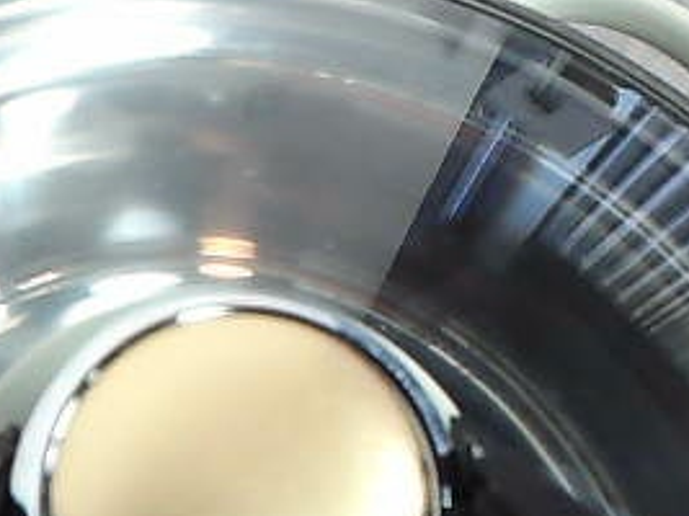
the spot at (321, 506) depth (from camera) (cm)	11.0
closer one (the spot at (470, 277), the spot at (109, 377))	spot at (109, 377)
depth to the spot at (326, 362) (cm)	11.7
